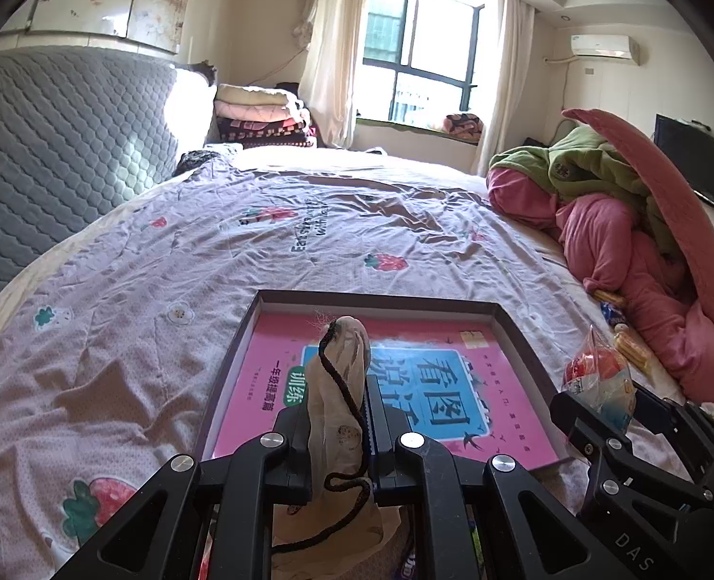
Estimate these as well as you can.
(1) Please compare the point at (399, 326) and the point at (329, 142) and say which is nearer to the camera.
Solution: the point at (399, 326)
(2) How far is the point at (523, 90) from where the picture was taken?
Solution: approx. 2.196 metres
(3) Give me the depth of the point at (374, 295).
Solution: approx. 0.339 metres
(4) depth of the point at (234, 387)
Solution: approx. 0.236 metres
